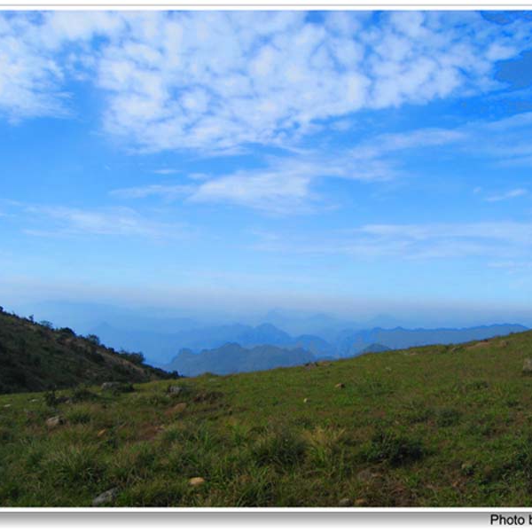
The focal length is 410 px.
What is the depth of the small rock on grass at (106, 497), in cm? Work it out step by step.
Opposite edges: (91, 504), (118, 490)
Physical size: about 45.4 cm
Apparent size = sqrt((118 - 91)^2 + (504 - 490)^2) = 30 px
Depth = focal length * physical size / apparent size = 410 * 45.4 / 30 = 620.5 cm
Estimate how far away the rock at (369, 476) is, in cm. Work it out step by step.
Opposite edges: (356, 474), (382, 477)
Physical size: about 40.7 cm
Apparent size = sqrt((382 - 356)^2 + (477 - 474)^2) = 26 px
Depth = focal length * physical size / apparent size = 410 * 40.7 / 26 = 641.8 cm
